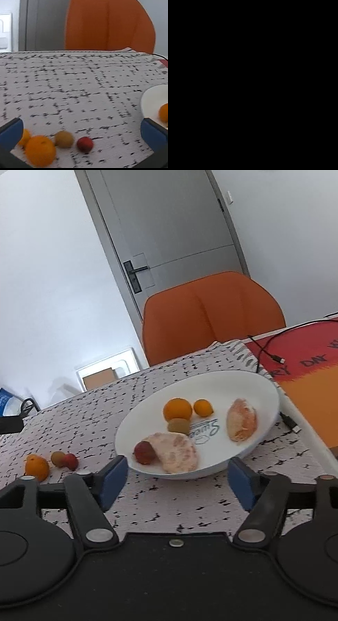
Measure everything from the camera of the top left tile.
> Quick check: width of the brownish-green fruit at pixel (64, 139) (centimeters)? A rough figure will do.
Maybe 3 cm.
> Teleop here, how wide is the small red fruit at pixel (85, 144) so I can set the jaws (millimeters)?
roughly 25 mm
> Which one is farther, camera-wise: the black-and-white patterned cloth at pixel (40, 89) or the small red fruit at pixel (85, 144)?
The farther one is the black-and-white patterned cloth.
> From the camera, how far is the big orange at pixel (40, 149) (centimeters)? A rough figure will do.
21 cm, roughly.
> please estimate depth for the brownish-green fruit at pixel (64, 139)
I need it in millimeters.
It's 248 mm away.
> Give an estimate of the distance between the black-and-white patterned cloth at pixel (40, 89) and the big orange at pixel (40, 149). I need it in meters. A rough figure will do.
Approximately 0.16 m.
